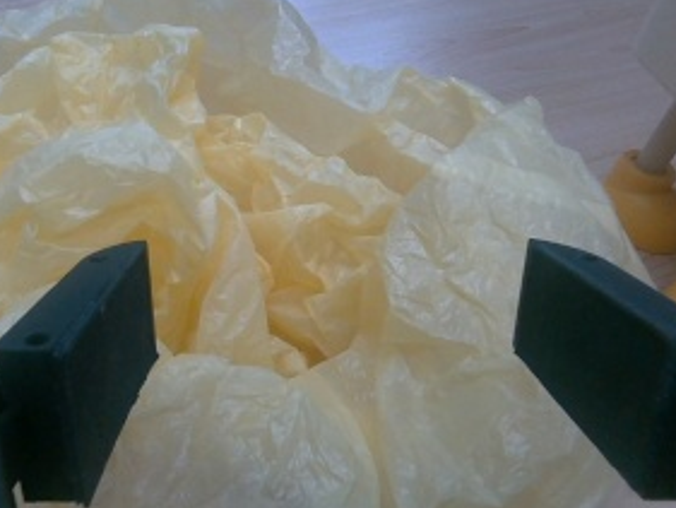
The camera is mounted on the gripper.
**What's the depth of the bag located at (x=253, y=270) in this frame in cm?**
approx. 16.1 centimetres

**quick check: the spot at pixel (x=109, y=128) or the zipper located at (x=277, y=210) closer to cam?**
no zipper visible

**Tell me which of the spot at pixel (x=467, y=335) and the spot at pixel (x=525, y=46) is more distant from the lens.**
the spot at pixel (x=525, y=46)

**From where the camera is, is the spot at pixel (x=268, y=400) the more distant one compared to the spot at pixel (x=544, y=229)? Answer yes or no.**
no

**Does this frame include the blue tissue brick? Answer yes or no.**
no

